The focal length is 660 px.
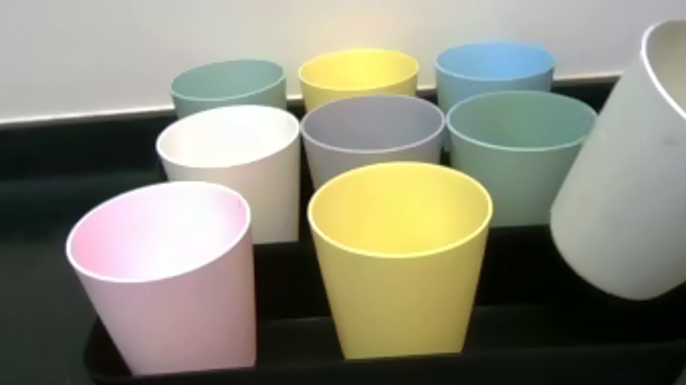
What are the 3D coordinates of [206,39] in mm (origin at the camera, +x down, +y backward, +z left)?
(-120, -526, 107)

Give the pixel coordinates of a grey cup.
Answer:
(376, 144)

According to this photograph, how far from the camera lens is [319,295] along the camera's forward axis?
1.153ft

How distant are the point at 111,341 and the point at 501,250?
0.653ft

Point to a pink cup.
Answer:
(168,277)

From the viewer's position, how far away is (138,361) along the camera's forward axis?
282 millimetres

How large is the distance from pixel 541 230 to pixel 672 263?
10.6 cm

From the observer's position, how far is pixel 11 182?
0.56 m

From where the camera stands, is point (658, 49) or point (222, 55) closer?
point (658, 49)

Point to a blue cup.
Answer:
(495, 69)

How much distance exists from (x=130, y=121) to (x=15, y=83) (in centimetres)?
9.8

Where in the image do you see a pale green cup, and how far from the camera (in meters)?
[521, 152], 0.342 meters

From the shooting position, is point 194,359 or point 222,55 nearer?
point 194,359

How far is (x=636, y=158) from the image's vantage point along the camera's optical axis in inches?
8.53

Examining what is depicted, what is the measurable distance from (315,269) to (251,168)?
0.207 ft

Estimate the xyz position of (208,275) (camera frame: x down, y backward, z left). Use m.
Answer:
(0.034, -0.263, 0.054)

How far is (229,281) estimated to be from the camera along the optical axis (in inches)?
10.76

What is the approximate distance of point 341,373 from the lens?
270 millimetres

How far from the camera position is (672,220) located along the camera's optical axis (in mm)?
215

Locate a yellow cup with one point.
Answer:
(400, 261)

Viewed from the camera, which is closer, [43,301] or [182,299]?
[182,299]

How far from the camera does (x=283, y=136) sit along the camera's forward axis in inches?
15.42
